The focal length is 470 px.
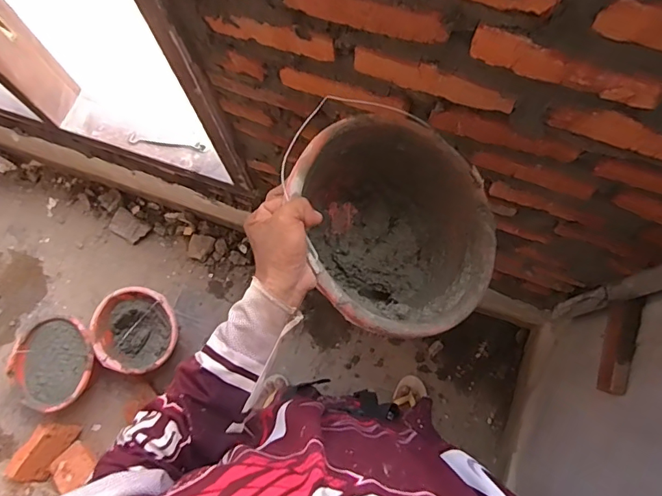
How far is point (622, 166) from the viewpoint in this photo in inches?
23.11

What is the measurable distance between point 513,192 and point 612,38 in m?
0.341

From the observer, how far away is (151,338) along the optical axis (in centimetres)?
149.4

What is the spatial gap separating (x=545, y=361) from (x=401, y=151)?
0.982 metres

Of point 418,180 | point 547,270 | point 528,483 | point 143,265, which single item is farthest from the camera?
point 143,265

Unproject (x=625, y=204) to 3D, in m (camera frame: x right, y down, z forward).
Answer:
(0.427, -0.064, 0.671)

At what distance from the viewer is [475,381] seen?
1.476m

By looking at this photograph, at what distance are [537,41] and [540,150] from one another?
20.3 cm

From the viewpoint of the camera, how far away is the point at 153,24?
2.119 ft

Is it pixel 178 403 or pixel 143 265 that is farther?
pixel 143 265

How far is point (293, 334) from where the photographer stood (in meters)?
1.527

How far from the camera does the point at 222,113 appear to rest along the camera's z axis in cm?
86.5

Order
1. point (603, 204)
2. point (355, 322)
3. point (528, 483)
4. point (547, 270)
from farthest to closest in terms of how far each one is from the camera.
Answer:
point (528, 483) → point (547, 270) → point (603, 204) → point (355, 322)

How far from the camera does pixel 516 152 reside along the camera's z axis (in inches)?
25.62

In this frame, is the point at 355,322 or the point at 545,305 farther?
the point at 545,305

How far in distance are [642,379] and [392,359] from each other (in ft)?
2.632

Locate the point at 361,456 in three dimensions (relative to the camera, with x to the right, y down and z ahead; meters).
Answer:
(0.022, 0.152, 0.338)

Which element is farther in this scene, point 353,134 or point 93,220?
point 93,220

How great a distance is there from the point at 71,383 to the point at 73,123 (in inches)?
29.43

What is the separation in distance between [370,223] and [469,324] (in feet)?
3.176

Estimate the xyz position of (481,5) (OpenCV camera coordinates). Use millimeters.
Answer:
(144, -232, 443)

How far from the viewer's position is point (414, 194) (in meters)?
0.623

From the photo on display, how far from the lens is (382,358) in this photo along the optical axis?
1527 mm
